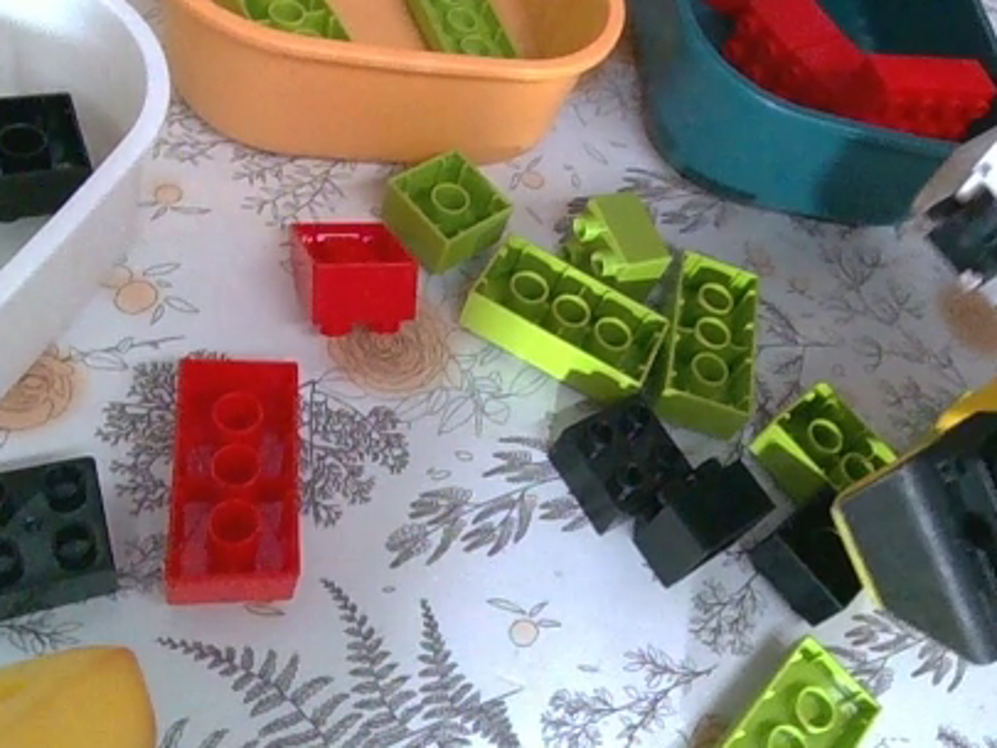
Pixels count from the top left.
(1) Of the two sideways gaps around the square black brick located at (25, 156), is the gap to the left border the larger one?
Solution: No
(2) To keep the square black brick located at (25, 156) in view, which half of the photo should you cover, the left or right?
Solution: Right
